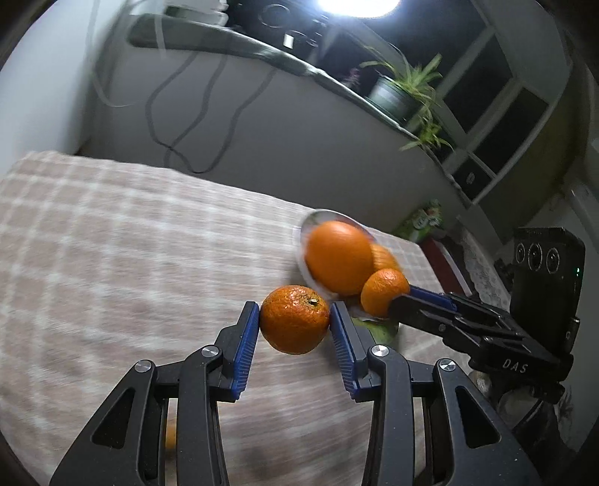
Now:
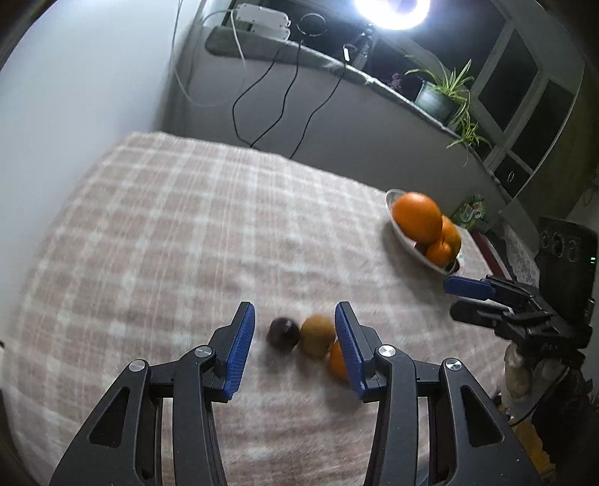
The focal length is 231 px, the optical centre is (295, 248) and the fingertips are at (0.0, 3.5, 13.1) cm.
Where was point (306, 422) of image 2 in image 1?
out of view
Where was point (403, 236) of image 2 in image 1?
[316, 282]
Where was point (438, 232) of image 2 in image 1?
[369, 275]
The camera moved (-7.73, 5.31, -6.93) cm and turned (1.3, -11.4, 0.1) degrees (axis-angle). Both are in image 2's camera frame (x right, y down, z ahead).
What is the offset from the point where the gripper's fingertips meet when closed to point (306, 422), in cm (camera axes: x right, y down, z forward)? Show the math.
In image 1: out of view, so can't triangulate
Estimated depth ~ 12.5 cm
Right of the camera ~ 0.8 cm
Down from the camera ~ 12.0 cm
From the fingertips = (right, down, depth) - fingertips = (0.8, 12.0, 12.5) - (0.0, 3.5, 13.1) = (0.8, 8.5, -0.6) cm
Between the fingers? no
